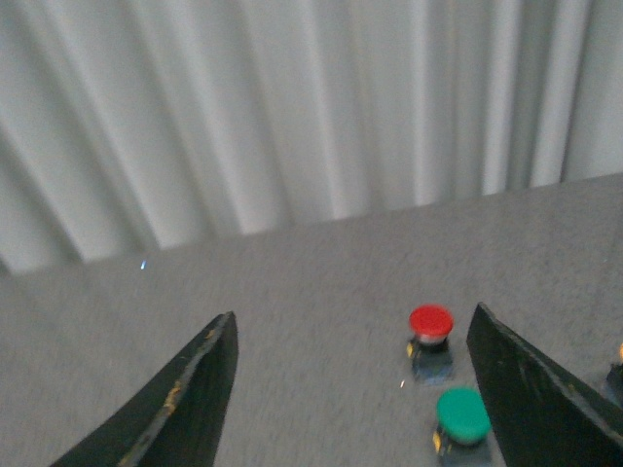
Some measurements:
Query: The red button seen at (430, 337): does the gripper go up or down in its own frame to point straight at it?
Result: In the gripper's own frame, the vertical direction toward the red button seen at (430, 337) is down.
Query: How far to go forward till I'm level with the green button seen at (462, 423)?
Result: The green button seen at (462, 423) is 3.4 in ahead.
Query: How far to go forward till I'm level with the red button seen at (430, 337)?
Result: The red button seen at (430, 337) is 6.6 in ahead.
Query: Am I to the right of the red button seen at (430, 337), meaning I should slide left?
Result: No.
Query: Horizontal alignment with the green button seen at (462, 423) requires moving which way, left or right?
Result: I'm going with right.
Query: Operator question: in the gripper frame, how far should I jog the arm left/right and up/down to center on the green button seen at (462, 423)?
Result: Aligning the claw with the green button seen at (462, 423) in the gripper frame takes 3.7 in to the right and 6.9 in down.
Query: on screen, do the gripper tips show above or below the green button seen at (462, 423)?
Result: In the image, the gripper tips are above the green button seen at (462, 423).
